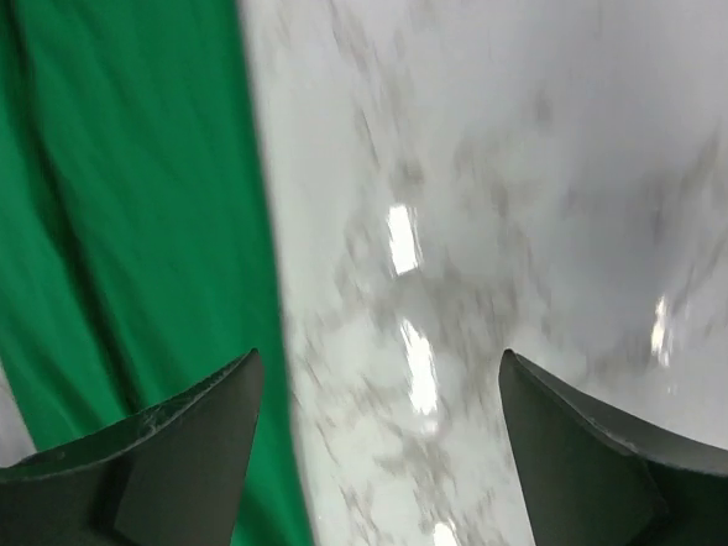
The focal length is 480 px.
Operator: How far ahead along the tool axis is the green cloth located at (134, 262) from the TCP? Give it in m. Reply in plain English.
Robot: Moving straight along its axis, the tool tip reaches the level of the green cloth located at (134, 262) after 0.085 meters.
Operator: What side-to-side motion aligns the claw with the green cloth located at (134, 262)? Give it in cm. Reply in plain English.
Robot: The side offset from the fingertips to the green cloth located at (134, 262) works out to 12.0 centimeters to the left.
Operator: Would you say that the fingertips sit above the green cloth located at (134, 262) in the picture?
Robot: No.
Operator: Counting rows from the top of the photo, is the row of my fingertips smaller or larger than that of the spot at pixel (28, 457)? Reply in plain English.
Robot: The row number is smaller for the fingertips.
